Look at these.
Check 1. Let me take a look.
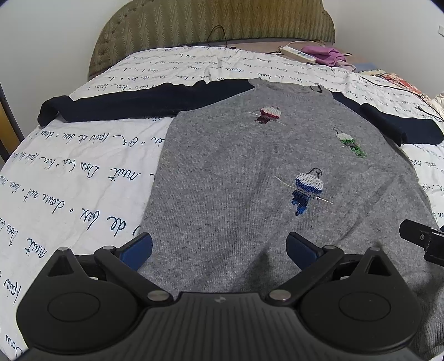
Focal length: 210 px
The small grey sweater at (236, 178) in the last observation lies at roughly 23.1 cm from the camera.
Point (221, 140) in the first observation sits 28.1 cm from the camera.
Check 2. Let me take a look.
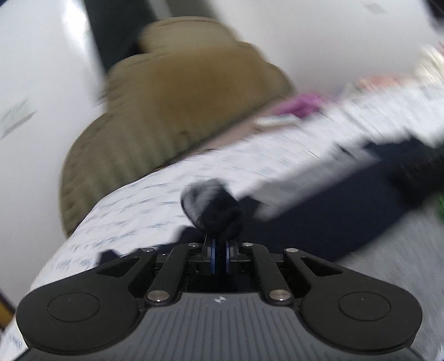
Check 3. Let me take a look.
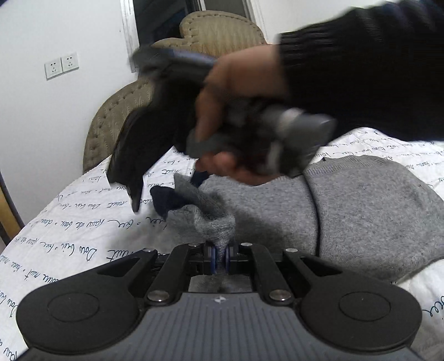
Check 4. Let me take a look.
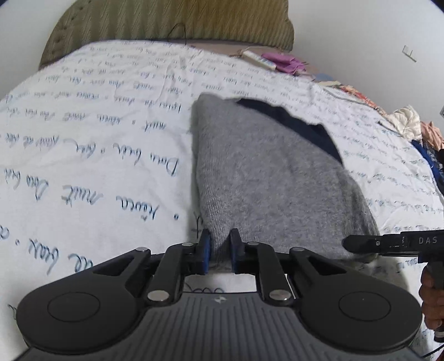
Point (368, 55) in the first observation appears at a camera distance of 130.9 cm.
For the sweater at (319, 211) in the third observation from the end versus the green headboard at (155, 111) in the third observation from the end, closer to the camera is the sweater.
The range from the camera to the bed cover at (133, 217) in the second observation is 38.9 cm.
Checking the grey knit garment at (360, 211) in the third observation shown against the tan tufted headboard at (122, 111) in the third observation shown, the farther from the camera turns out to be the tan tufted headboard.
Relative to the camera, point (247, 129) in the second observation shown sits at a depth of 97.9 cm.
